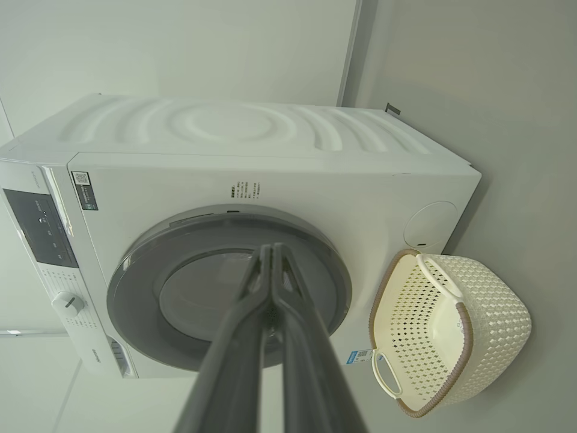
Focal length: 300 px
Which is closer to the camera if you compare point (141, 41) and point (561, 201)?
point (561, 201)
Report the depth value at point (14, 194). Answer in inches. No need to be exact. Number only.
16
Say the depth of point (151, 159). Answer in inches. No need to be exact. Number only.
17
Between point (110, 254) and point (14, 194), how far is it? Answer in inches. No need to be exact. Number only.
6
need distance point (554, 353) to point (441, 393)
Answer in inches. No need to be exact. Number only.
7
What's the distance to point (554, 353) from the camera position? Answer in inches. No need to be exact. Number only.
17
